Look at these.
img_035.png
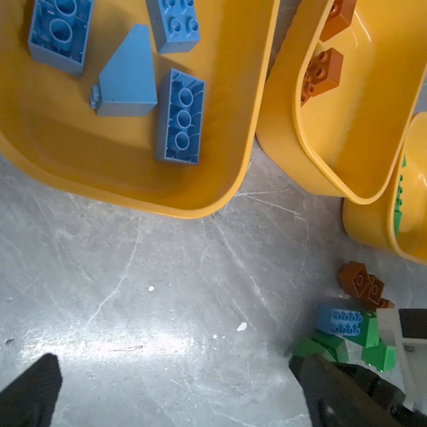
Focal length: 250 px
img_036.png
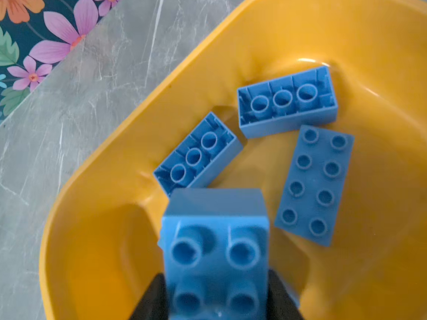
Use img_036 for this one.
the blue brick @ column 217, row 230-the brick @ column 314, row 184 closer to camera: The blue brick
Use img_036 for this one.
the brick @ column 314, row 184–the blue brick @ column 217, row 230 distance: 98 mm
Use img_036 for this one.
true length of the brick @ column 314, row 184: 63 mm
